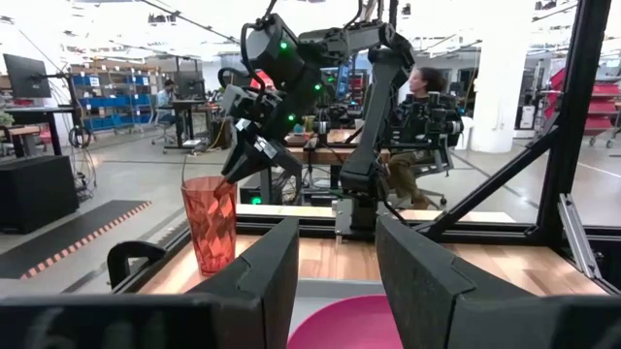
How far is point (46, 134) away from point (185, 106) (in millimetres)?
1972

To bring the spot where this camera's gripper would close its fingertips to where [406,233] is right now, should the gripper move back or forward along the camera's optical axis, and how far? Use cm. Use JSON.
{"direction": "back", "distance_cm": 1.9}

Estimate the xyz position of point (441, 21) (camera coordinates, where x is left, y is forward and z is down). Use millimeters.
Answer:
(-1903, 4586, -2286)

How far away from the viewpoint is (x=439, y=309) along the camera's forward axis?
0.215 feet

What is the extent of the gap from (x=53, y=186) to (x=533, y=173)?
5221 mm

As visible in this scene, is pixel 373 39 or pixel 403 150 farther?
pixel 403 150

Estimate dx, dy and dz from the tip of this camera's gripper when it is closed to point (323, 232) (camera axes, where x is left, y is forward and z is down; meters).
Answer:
(-0.013, 0.553, 0.097)

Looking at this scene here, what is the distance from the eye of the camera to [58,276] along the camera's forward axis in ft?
6.583

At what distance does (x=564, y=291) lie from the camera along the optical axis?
1.579ft

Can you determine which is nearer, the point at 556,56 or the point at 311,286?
the point at 311,286

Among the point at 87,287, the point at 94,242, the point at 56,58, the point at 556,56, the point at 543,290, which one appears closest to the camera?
the point at 543,290

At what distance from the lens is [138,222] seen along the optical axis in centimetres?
280.4

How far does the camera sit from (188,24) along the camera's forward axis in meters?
4.950

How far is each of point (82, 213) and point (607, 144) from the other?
7404 mm

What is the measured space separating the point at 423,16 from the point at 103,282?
4.976 metres

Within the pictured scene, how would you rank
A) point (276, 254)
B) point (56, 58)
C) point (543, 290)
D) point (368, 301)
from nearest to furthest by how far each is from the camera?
point (276, 254) < point (368, 301) < point (543, 290) < point (56, 58)

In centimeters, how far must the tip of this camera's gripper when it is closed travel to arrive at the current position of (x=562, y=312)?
7.5

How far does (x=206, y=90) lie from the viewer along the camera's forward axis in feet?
17.596

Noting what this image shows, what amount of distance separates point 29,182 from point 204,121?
3.200 metres

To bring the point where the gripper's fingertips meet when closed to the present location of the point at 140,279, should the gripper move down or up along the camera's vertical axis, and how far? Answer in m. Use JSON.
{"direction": "down", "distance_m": 0.146}

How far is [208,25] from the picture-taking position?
4920 millimetres

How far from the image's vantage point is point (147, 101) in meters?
5.369

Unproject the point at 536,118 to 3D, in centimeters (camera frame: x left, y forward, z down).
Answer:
(-363.1, 505.4, -94.8)

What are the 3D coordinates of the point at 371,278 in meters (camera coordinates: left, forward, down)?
(-0.097, 0.521, 0.169)

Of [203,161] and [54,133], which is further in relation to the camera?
[203,161]

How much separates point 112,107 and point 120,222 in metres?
3.107

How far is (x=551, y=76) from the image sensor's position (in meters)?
4.787
